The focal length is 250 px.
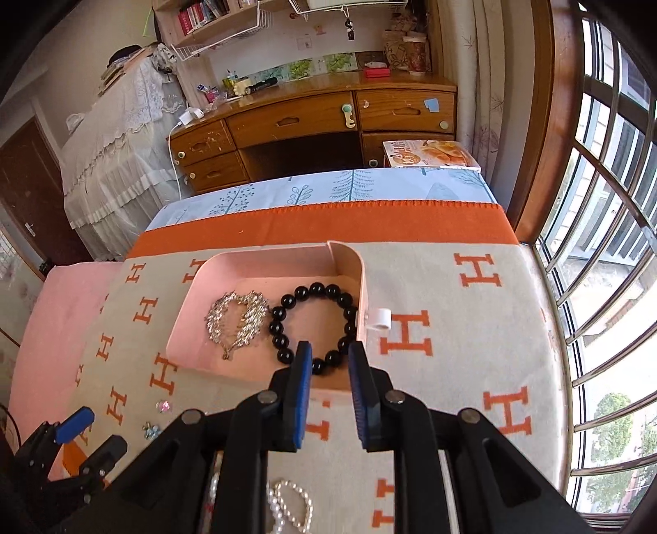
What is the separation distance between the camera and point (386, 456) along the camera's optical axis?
0.154 meters

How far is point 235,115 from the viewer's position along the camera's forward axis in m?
0.741

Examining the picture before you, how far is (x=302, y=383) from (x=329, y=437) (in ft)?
0.404

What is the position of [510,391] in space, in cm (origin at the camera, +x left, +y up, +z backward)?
(-15.4, -9.1, -15.7)

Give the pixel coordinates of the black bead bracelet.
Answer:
[314, 324]

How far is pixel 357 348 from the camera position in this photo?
0.351 feet

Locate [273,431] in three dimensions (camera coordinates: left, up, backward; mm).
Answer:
(18, -46, -68)

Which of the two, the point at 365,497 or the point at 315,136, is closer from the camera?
the point at 365,497

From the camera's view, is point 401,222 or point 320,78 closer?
point 401,222

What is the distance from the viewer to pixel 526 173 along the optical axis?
19.41 inches

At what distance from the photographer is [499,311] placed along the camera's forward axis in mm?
201

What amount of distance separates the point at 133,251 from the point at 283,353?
1.407ft

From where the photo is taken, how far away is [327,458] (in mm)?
162

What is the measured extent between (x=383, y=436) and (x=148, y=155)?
1.346 m

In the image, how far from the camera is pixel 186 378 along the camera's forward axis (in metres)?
0.223

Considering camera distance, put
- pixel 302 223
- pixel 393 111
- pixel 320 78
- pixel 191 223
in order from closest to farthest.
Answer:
1. pixel 302 223
2. pixel 191 223
3. pixel 393 111
4. pixel 320 78

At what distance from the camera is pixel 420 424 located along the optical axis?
0.061 meters

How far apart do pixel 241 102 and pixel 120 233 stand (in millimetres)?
1152
